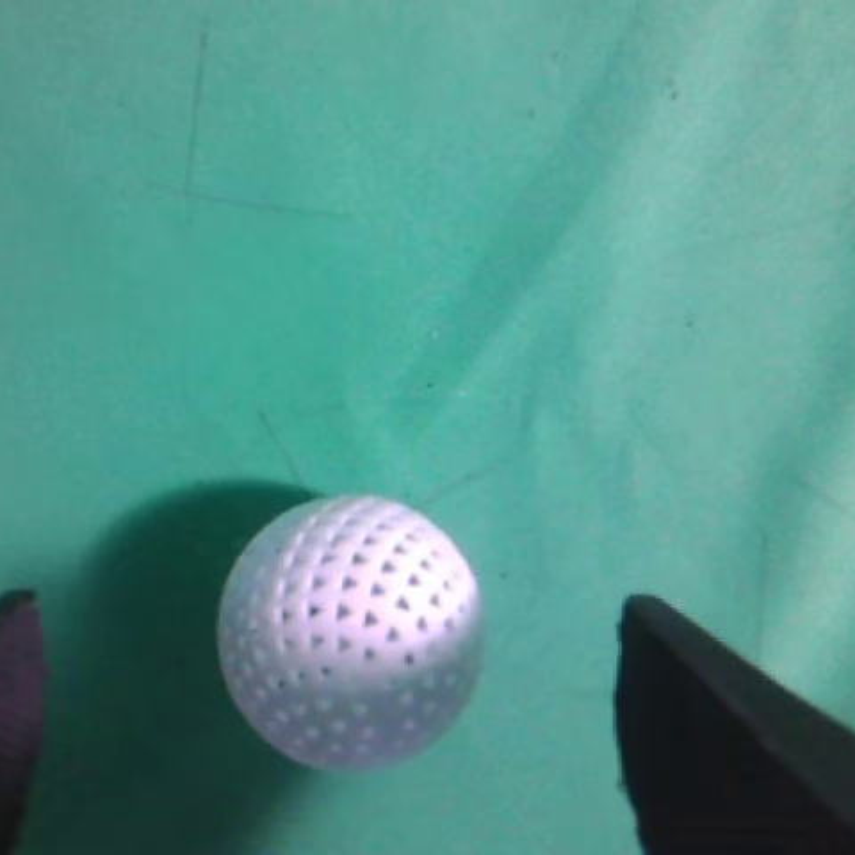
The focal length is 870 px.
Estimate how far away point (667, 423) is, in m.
0.153
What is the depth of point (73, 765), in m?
0.160
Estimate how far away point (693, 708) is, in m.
0.096
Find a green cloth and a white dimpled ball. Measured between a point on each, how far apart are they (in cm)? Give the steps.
Green cloth: at (294, 216), depth ~ 15.3 cm
White dimpled ball: at (353, 631), depth ~ 11.6 cm
Gap across the image ~ 6.3 cm
Depth gap = 15.3 - 11.6 = 3.7 cm
Distance = sqrt(gap across the image**2 + depth gap**2) = sqrt(6.3**2 + 3.7**2) = 7.3 cm
